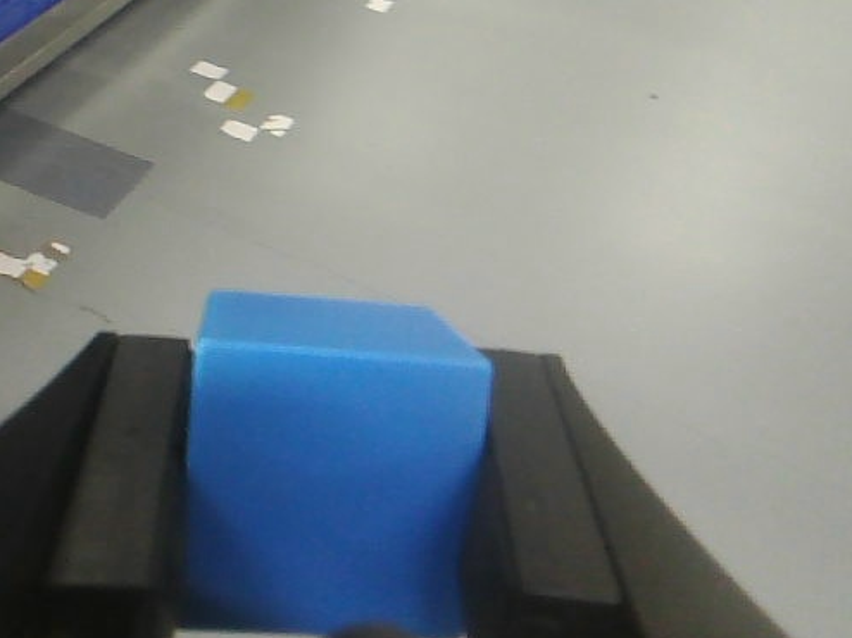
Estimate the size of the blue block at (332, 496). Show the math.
Real size ≈ 4.3 cm
Edge pixels: (322, 632), (347, 302)
Size in the image = √((347 - 322)² + (632 - 302)²) = 331 px
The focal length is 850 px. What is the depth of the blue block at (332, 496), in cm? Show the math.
Depth = focal length × real size / size in the image = 850 × 4.3 / 331 = 11.0 cm
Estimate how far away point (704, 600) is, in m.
0.07
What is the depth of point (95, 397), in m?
0.10
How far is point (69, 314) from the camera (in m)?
1.35
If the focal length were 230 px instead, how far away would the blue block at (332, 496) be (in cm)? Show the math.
Depth = focal length × real size / size in the image = 230 × 4.3 / 331 = 3.0 cm
